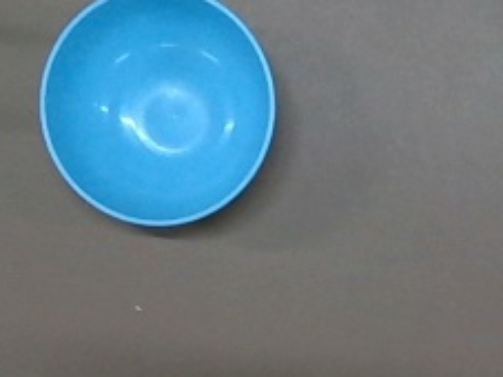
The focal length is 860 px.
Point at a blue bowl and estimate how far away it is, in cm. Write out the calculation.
Location: (160, 89)
Opposite edges: (43, 105), (273, 105)
Size in the image = 273 - 43 = 230 px
Actual size ≈ 13.3 cm
Depth = focal length · actual size / size in the image = 860 · 13.3 / 230 = 49.7 cm
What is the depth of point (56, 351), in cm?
55.6
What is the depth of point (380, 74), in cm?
52.5
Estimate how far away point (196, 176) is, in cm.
52.4
